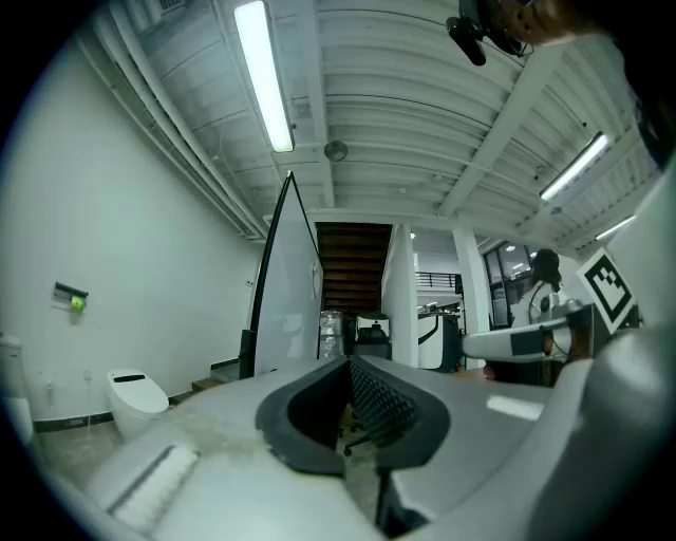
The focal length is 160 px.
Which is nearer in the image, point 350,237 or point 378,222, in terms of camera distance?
point 378,222

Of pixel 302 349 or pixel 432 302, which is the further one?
pixel 432 302

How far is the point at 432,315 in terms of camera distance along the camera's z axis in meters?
2.038

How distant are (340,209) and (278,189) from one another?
911 mm

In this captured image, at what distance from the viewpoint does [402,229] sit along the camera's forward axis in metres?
2.247

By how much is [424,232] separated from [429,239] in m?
0.307

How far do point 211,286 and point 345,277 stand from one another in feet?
7.166

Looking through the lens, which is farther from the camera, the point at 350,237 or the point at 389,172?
the point at 350,237

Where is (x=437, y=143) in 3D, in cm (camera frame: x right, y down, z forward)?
(98.4, -129.8, 119.5)

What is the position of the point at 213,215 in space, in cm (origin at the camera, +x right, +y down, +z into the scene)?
(-176.8, -79.8, 182.7)

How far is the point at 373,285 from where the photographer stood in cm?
308.1

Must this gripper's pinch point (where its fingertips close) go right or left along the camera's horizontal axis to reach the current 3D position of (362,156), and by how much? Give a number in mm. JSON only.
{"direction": "right", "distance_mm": 236}

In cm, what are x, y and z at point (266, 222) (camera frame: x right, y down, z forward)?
(-109.6, -74.0, 220.7)

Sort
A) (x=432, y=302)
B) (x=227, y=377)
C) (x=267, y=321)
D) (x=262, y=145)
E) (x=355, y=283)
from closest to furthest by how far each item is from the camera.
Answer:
(x=267, y=321), (x=262, y=145), (x=227, y=377), (x=355, y=283), (x=432, y=302)

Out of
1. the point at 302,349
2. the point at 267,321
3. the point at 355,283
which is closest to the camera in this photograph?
the point at 267,321

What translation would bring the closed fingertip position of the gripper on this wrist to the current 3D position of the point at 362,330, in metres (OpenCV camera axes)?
(0.232, 0.564, 1.504)

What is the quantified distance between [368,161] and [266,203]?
5.328 feet

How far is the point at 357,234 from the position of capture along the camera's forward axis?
253.5 centimetres

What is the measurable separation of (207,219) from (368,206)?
7.197 feet

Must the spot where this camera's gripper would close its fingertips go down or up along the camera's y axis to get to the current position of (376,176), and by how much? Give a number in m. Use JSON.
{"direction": "up", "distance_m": 1.187}

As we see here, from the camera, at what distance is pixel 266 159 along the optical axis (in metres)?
1.527

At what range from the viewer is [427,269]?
11.680ft

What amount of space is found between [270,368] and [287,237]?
0.462m

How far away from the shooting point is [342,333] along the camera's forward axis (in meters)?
2.468

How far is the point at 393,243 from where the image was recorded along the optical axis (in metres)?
2.605

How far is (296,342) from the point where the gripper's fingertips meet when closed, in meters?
0.711

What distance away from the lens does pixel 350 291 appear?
314.2cm
